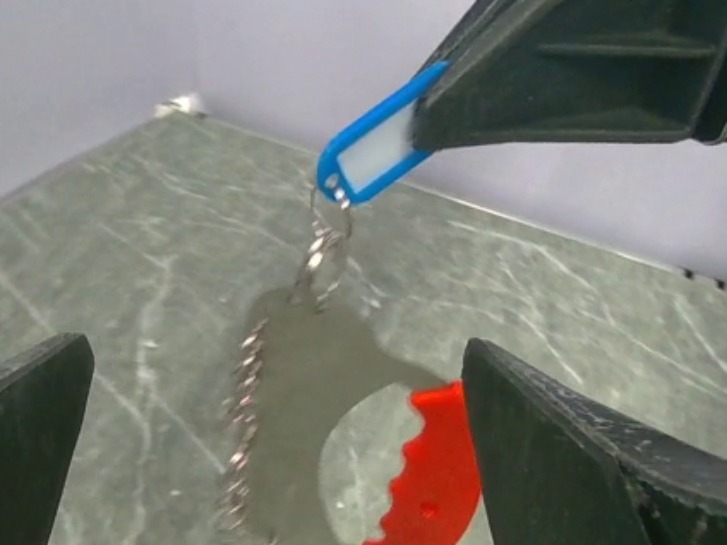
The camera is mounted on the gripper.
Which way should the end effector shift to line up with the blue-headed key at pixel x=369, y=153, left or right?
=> right
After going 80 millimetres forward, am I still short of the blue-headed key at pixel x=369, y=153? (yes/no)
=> No
